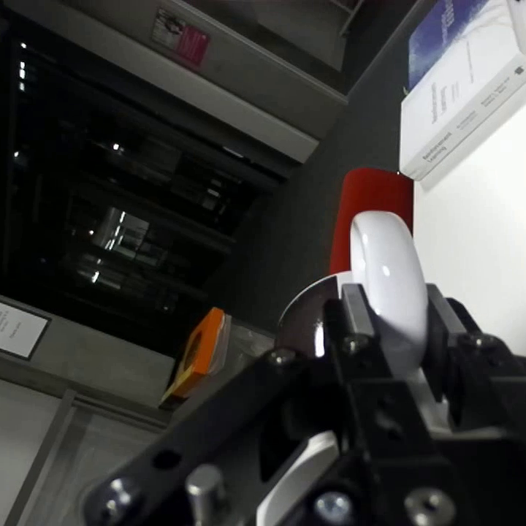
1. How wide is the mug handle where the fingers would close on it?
1.9 cm
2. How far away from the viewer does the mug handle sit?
16.0 cm
